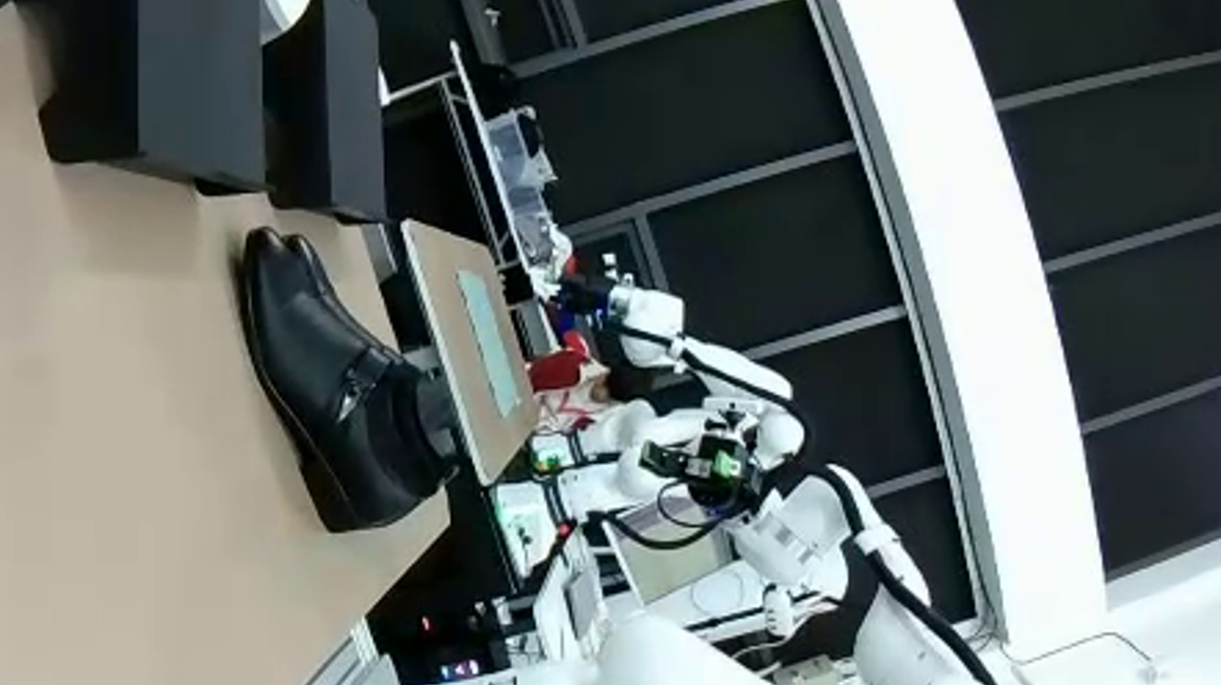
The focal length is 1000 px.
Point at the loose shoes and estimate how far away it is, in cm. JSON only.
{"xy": [335, 377], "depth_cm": 80.6}
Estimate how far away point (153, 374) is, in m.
0.626
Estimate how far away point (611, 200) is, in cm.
471.7
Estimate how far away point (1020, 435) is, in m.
4.199
